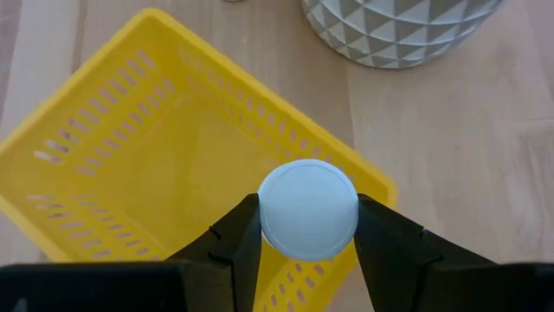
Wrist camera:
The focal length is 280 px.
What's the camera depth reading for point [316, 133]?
Point [316, 133] lies at roughly 13 centimetres from the camera.
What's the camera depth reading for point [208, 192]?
Point [208, 192] lies at roughly 17 centimetres from the camera.
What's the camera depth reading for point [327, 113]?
Point [327, 113] lies at roughly 19 centimetres from the camera.
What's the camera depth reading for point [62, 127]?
Point [62, 127] lies at roughly 15 centimetres from the camera.
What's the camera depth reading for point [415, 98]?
Point [415, 98] lies at roughly 19 centimetres from the camera.
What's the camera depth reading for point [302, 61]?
Point [302, 61] lies at roughly 20 centimetres from the camera.
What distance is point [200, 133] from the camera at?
Point [200, 133] lies at roughly 18 centimetres from the camera.
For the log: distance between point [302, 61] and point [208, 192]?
A string stretched from point [302, 61] to point [208, 192] would measure 11 centimetres.
